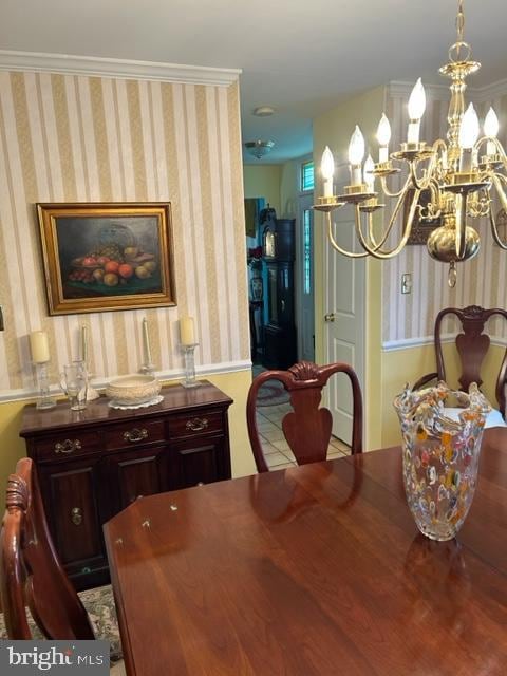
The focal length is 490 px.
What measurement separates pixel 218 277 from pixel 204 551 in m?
1.87

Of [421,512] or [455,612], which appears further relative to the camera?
[421,512]

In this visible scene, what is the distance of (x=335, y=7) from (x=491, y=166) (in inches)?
41.1

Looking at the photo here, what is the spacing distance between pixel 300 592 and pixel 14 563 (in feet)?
1.99

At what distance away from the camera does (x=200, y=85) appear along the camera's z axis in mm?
2691

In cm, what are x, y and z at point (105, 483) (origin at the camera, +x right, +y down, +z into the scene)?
(-72, 70, 235)

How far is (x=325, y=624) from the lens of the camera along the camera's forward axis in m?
1.00

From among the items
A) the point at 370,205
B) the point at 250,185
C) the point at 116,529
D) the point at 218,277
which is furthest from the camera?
the point at 250,185

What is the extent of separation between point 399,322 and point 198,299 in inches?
57.1

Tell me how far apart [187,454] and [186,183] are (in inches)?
58.8

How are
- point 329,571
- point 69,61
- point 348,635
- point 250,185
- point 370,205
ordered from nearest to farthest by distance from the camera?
point 348,635 → point 329,571 → point 370,205 → point 69,61 → point 250,185

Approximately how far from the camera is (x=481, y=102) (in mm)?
3316

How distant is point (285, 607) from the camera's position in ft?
3.45

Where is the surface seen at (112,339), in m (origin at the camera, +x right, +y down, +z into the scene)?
(-0.79, 0.01, 2.72)

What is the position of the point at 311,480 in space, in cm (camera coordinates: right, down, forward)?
(19, 47, 162)

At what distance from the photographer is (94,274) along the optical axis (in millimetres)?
2629

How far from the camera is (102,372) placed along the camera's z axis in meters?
2.72

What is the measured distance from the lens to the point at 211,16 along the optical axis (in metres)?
2.04

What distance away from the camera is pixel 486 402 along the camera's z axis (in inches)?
49.3

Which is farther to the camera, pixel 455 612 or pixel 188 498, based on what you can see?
pixel 188 498

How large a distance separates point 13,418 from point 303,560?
1.93 metres

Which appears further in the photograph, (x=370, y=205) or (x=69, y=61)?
(x=69, y=61)

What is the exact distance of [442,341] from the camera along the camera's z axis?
141 inches
